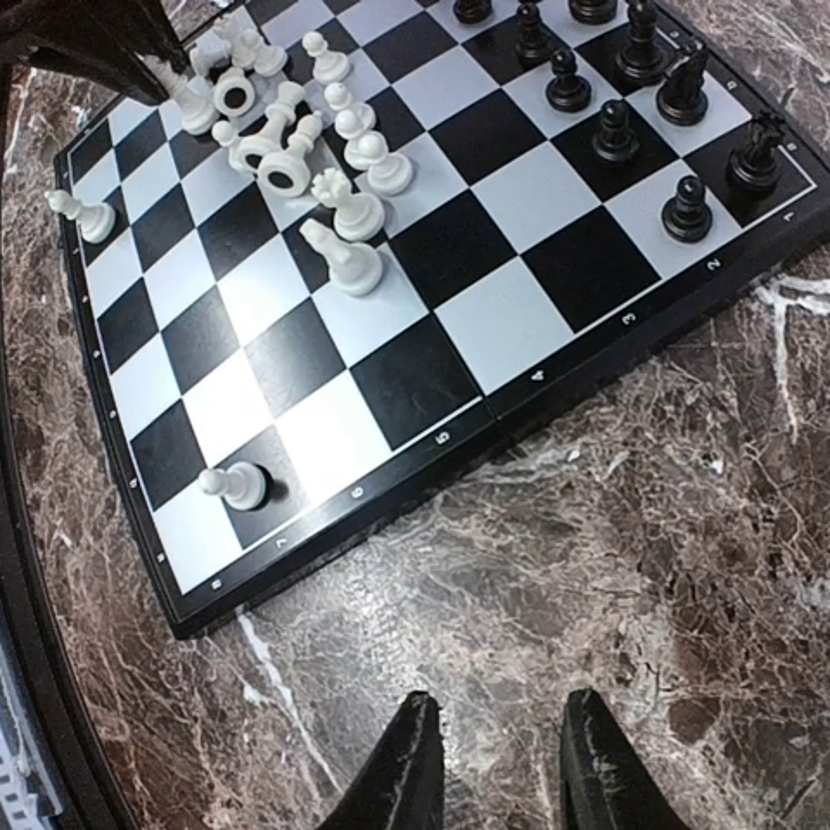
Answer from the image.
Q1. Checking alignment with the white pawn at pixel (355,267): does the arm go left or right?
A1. Left.

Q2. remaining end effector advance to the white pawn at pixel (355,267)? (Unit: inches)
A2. Approximately 4.5 inches.

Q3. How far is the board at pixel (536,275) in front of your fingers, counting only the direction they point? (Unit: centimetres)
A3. Approximately 11.6 centimetres.

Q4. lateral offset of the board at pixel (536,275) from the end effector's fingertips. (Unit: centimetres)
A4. 1.0 centimetres right.

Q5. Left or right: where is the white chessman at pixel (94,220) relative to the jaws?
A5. Left.

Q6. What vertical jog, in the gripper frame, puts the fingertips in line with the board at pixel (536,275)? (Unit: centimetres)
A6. 5.0 centimetres up.

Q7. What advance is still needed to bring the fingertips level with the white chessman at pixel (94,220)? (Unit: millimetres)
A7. Approximately 170 millimetres.

